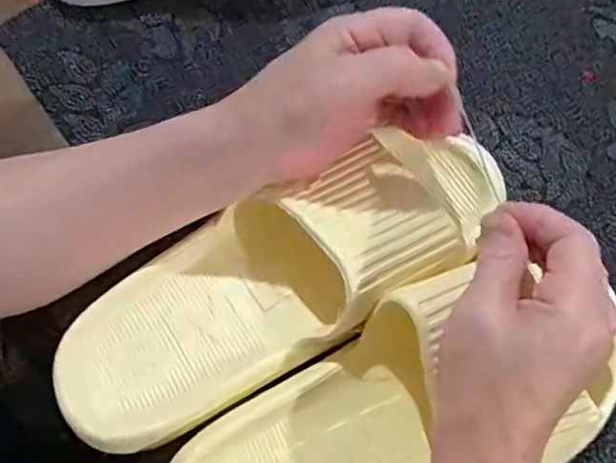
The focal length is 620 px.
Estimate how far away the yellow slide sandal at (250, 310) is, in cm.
34.1
